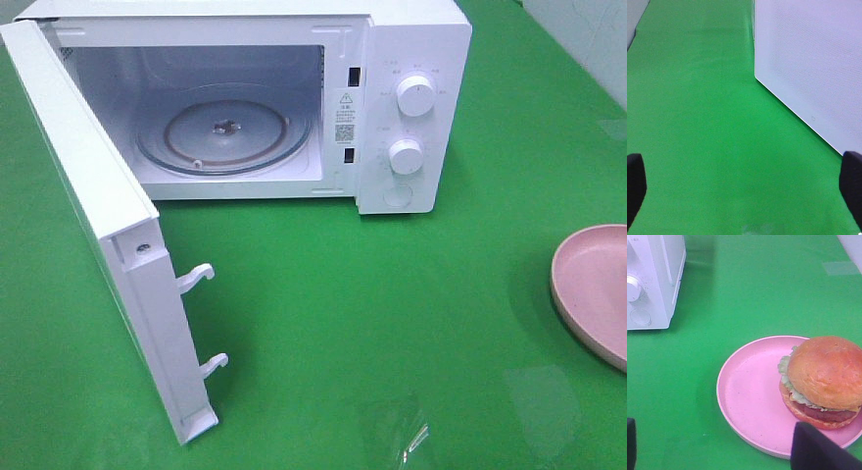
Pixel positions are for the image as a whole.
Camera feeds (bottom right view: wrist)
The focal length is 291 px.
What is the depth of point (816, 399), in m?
0.34
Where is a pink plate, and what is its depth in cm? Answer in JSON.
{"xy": [755, 392], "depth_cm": 43.4}
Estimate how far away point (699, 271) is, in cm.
69.0
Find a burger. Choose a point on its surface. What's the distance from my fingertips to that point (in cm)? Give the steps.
Where the fingertips would meet: at (717, 440), depth ≈ 12.0 cm
Burger: at (828, 381), depth ≈ 33.5 cm
Ahead = object depth − fingertip depth = 33.5 − 12.0 = 21.5 cm
Right of the fingertips ≈ 12.8 cm
Down from the fingertips ≈ -1.2 cm
Distance = √(ahead² + right² + down²) = √(21.5² + 12.8² + (-1.2)²) = 25.1 cm
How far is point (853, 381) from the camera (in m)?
0.33
